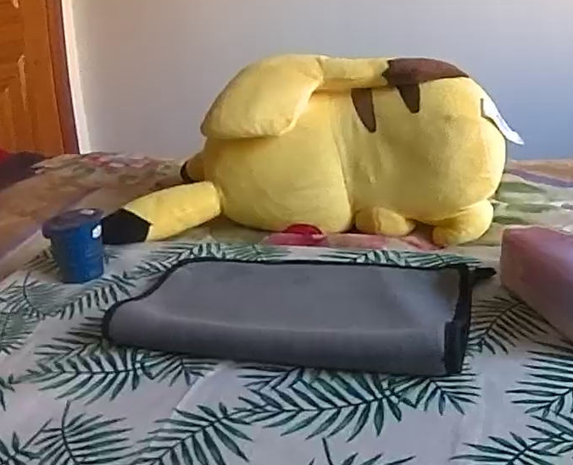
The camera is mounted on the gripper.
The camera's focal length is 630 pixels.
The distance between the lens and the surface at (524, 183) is 35.3 inches.
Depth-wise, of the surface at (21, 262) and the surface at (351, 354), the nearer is the surface at (351, 354).
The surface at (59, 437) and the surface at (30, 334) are 7.1 inches apart.
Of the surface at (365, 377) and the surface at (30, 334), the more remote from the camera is the surface at (30, 334).
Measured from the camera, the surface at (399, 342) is 17.3 inches away.
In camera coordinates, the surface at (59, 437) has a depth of 15.9 inches.
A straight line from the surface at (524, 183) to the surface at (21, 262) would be 28.2 inches long.
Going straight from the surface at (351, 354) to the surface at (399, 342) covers 1.4 inches.
